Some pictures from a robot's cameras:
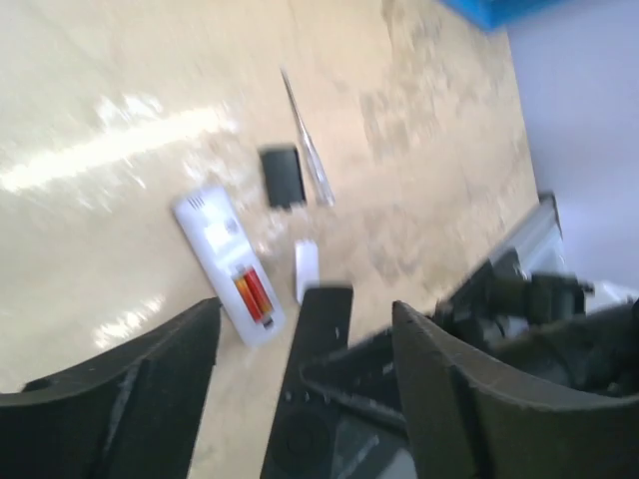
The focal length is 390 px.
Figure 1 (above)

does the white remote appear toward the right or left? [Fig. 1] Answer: left
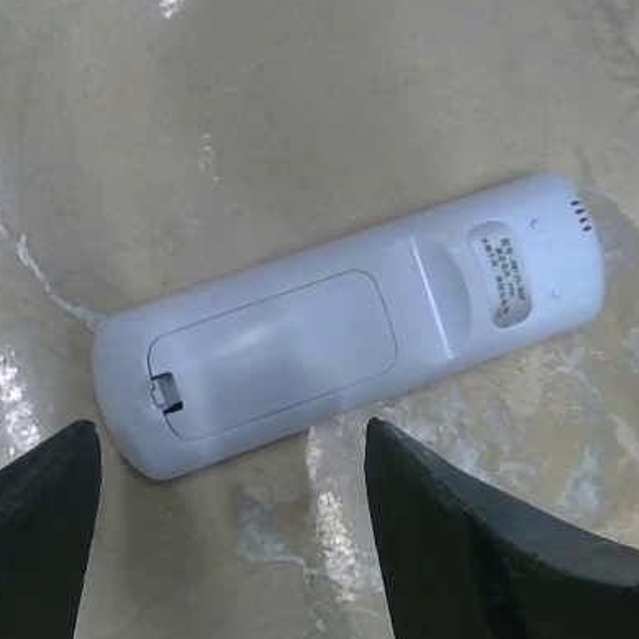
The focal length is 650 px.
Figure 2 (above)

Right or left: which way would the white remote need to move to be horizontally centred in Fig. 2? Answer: right
